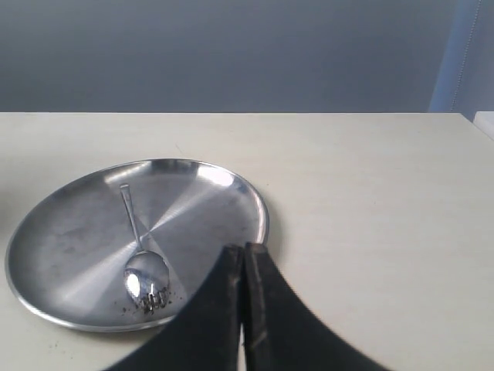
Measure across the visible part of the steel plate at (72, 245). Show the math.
Real span ≈ 25.1 cm
Edges: (39, 315), (219, 167)
Apparent span = √((219 − 39)² + (315 − 167)²) = 233 px
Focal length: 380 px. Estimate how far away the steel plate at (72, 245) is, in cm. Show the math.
Distance = focal length × real span / apparent span = 380 × 25.1 / 233 = 40.9 cm
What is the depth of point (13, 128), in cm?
63.9
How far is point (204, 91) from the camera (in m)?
0.955
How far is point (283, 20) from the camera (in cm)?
85.6
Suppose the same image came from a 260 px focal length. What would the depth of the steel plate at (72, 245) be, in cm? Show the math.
Distance = focal length × real span / apparent span = 260 × 25.1 / 233 = 28.0 cm
